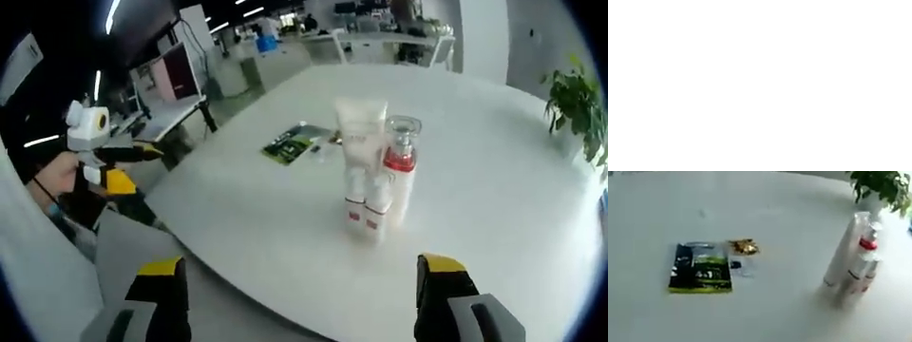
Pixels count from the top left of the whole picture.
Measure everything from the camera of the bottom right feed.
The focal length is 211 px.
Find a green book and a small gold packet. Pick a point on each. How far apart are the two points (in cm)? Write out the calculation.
Green book: pixel (701, 267), depth ≈ 40.0 cm
Small gold packet: pixel (744, 245), depth ≈ 49.5 cm
Offset across the image ≈ 8.9 cm
Depth offset = 49.5 - 40.0 = 9.5 cm
Total distance = √(offset across the image² + depth offset²) = √(8.9² + 9.5²) = 13.0 cm
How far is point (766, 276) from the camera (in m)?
0.432
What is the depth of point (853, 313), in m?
0.405
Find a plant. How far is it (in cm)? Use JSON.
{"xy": [880, 183], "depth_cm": 90.2}
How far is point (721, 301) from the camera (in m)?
0.352
